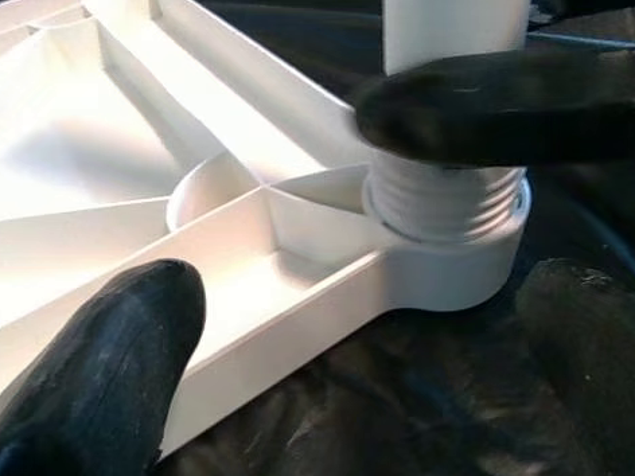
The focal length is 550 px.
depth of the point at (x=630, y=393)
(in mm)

Around 72 mm

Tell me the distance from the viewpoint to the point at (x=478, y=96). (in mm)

Around 114 mm

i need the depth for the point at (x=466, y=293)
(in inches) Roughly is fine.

Around 7 in

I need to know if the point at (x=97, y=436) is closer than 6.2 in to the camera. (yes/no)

Yes

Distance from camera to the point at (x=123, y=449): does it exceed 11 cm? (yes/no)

No

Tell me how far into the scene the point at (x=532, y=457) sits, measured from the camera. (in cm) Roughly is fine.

Around 15 cm

